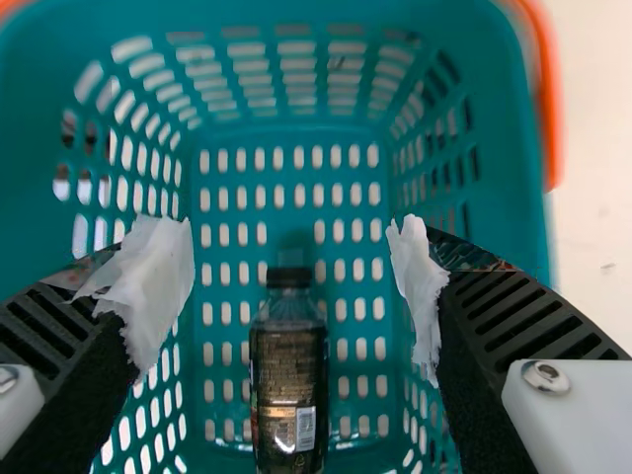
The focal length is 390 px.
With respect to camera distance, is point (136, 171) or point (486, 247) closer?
point (486, 247)

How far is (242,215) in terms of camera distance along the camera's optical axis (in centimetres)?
36.5

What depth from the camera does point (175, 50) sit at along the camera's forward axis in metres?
0.24

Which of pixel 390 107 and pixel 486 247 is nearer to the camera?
pixel 486 247

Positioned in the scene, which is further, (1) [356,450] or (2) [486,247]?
(1) [356,450]

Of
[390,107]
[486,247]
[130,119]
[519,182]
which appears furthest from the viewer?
[390,107]

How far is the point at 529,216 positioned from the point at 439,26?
12.1 cm

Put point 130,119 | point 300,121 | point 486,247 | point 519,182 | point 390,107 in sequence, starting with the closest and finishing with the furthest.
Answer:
point 519,182 → point 486,247 → point 130,119 → point 390,107 → point 300,121

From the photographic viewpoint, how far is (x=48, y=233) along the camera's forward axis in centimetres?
19.9

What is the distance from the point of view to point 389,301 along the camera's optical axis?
1.189ft

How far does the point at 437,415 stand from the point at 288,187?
22.7 centimetres

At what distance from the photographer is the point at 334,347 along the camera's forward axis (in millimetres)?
361

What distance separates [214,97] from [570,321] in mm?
291

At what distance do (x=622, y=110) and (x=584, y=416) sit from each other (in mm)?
327

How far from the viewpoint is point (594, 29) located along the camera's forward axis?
29.6cm

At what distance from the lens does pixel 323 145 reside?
0.37 m

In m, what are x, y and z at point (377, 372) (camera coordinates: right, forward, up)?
(0.058, 0.360, -0.133)

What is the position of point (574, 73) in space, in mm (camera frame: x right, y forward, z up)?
(201, 296, 122)

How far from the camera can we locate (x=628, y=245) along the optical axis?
0.947ft

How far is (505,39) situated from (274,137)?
0.742 ft

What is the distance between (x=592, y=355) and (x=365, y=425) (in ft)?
1.06

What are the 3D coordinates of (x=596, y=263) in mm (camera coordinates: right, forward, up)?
(213, 290, -25)

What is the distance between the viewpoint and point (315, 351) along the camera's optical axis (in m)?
0.30
